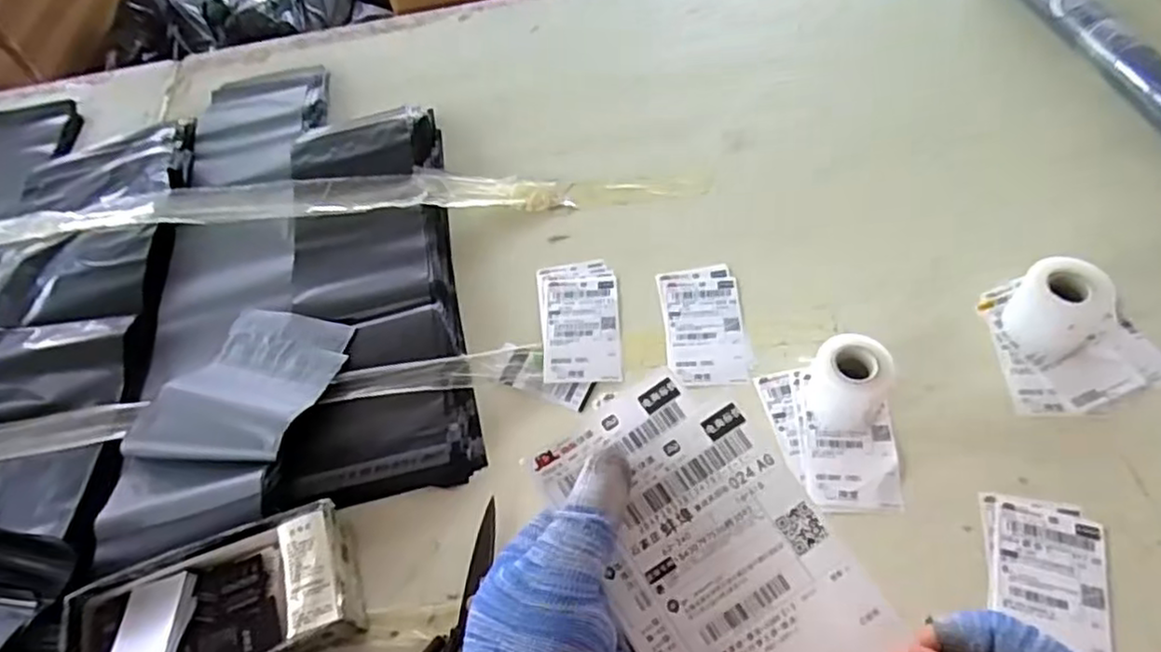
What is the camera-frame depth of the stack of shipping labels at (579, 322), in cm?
72.8
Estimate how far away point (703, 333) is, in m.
0.703
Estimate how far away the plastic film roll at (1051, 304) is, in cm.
63.6
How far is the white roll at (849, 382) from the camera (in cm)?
60.9
